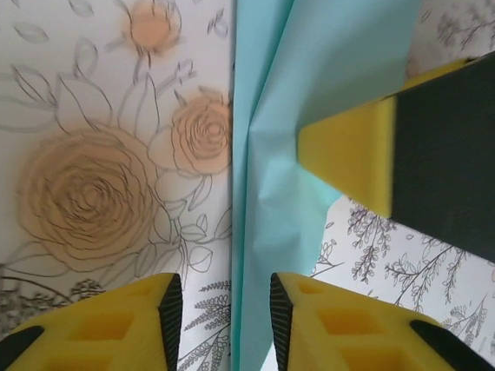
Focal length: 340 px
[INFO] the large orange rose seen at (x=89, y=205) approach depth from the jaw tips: 0.014m.
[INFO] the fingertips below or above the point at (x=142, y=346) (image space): Above.
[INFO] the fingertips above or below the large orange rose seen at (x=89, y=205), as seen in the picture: Below.
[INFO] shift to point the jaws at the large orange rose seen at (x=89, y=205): 0.040m left, then 0.017m up.
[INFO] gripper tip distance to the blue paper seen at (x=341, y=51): 0.093m.
